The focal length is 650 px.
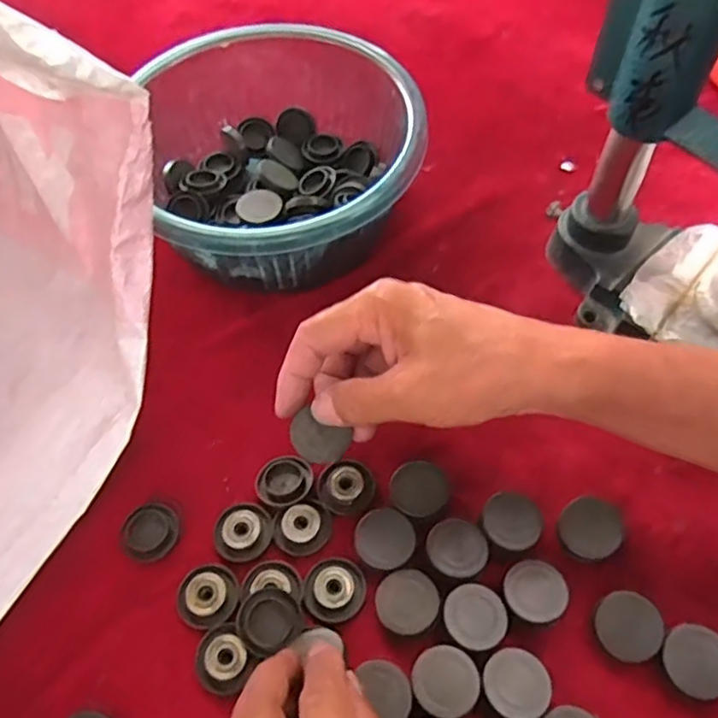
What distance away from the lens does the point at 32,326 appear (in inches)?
17.53

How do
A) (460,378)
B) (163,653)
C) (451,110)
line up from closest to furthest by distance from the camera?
(460,378)
(163,653)
(451,110)

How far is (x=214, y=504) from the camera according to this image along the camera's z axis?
382 millimetres

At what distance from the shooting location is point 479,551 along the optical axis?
0.347m

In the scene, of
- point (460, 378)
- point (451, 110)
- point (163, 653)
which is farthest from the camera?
point (451, 110)

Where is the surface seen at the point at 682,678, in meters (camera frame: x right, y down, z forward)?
(0.157, 0.155, 0.316)

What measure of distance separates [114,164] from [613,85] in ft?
0.916

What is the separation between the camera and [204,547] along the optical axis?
14.50 inches

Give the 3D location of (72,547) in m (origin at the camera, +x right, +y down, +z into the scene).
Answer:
(-0.163, 0.107, 0.369)

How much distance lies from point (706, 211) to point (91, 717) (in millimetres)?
514

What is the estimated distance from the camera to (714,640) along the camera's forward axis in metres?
0.320

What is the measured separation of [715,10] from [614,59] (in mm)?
61

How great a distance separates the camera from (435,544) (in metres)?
0.354

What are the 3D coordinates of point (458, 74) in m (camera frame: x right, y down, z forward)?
(0.091, -0.261, 0.597)

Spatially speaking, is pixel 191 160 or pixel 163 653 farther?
pixel 191 160

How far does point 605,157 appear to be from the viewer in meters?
0.398

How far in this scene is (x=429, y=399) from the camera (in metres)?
0.298

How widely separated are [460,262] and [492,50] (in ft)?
0.887

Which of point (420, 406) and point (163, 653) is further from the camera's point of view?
point (163, 653)

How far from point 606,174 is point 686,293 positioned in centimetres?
9.2

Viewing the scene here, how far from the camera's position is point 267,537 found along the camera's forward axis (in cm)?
37.0

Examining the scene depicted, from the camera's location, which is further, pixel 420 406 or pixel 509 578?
pixel 509 578

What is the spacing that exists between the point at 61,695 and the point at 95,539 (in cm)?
7.9
